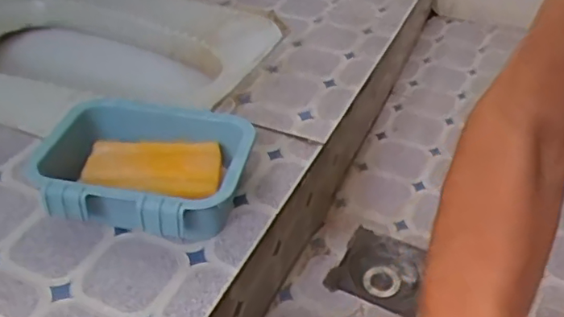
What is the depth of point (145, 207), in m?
0.47
